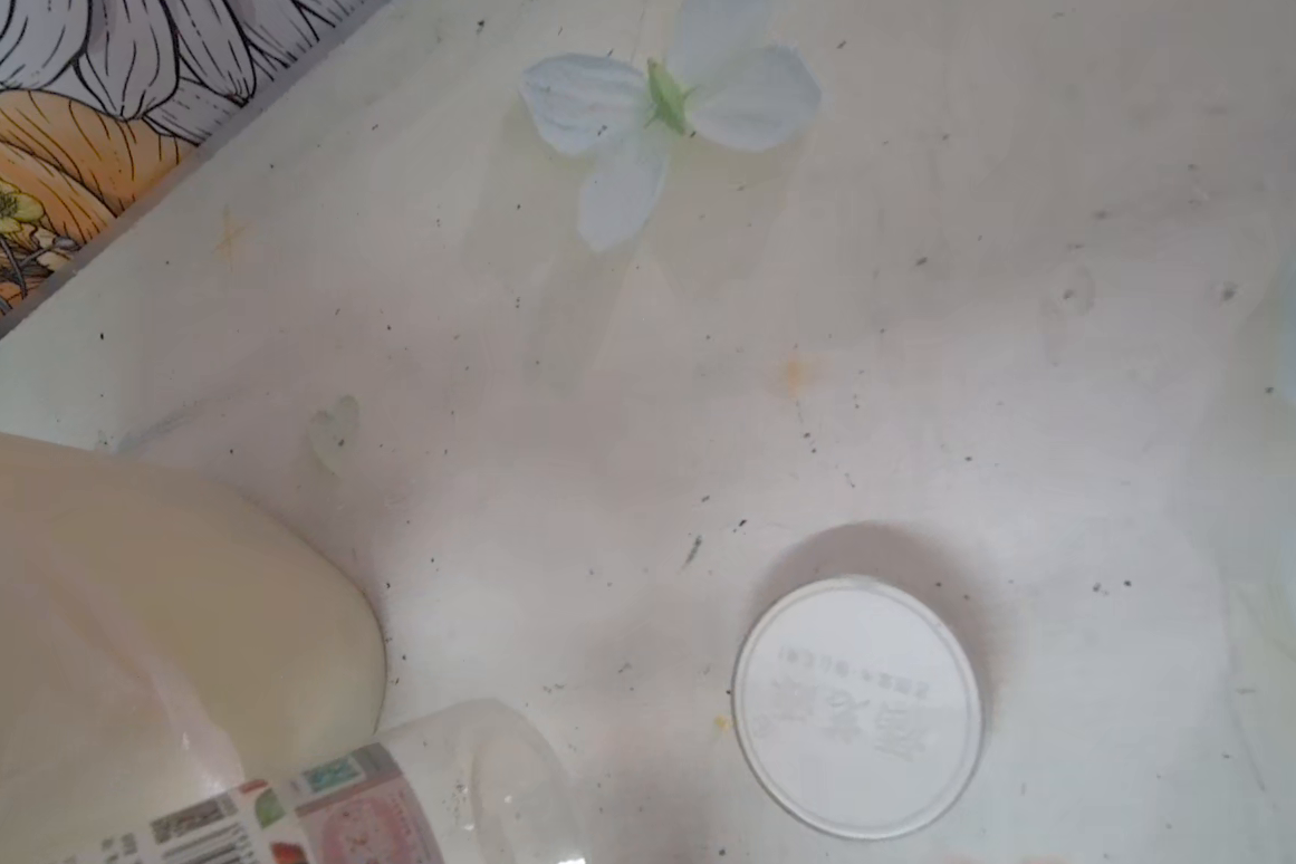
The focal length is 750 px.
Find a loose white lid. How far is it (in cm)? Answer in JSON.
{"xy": [856, 706], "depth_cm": 20.1}
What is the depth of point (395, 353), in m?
0.323
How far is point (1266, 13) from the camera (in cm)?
17.6
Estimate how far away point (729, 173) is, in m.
0.246
